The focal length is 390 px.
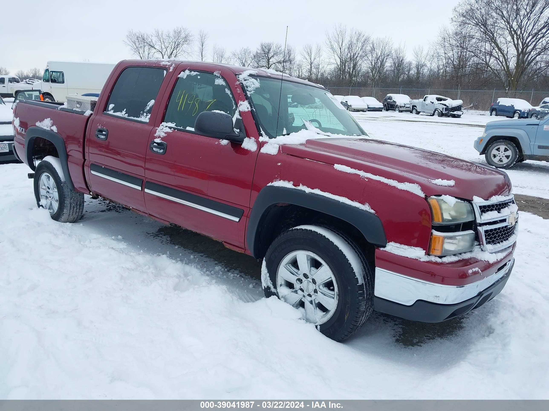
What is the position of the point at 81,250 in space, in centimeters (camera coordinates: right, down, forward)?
(-186, 44, 378)

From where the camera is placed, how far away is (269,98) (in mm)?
3305

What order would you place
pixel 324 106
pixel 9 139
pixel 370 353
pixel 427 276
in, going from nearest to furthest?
pixel 427 276 < pixel 370 353 < pixel 324 106 < pixel 9 139

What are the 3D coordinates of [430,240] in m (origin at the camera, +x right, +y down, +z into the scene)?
(0.92, 0.20, 2.30)

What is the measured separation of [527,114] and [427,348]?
29.6 m

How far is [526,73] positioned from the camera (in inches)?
1593

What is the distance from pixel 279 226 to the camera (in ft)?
10.3

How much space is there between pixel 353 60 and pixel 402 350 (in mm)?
57273

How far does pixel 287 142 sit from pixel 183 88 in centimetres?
125

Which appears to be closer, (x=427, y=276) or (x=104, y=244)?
(x=427, y=276)

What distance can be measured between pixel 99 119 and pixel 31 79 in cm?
4794

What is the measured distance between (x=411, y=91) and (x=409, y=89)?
40cm

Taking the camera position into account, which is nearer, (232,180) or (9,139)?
(232,180)

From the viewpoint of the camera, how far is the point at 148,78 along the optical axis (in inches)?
152

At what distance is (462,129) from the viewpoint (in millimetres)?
17953

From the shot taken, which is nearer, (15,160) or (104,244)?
(104,244)

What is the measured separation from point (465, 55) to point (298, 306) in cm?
4855

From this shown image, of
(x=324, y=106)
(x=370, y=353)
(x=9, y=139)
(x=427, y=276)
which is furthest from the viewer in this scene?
(x=9, y=139)

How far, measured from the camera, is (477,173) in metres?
2.72

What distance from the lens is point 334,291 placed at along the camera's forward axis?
266 cm

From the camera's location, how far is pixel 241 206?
119 inches

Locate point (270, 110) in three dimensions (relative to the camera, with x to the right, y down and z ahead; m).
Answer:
(-0.03, -0.79, 3.22)

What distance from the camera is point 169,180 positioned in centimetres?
346
